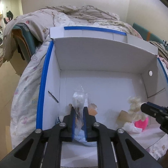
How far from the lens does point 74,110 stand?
4.10 inches

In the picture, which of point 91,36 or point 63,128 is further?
point 91,36

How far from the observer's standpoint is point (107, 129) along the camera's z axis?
6.7 cm

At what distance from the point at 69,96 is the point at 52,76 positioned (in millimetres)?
88

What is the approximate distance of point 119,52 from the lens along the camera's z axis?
191 millimetres

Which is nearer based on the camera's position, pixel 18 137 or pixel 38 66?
pixel 18 137

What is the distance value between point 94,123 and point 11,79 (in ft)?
4.422

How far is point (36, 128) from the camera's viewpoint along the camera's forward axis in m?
0.077

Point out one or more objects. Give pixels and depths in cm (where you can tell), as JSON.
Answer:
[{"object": "tan sponge", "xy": [124, 115], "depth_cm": 18.6}, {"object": "white cardboard box", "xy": [106, 51], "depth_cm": 19.1}, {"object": "pink ball", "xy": [142, 122]}, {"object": "clear plastic bag", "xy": [78, 98]}]

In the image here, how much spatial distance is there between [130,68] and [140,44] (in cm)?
15.7

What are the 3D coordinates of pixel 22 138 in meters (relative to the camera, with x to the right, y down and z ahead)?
(-0.176, 0.155, 0.134)

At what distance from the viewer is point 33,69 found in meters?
0.287

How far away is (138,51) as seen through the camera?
18.0 cm

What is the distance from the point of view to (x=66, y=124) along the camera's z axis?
78mm

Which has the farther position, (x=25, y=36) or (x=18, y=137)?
(x=25, y=36)

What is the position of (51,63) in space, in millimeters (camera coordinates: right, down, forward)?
(-64, -42, 145)

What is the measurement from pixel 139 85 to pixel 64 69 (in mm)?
284

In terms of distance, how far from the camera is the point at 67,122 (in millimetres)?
83
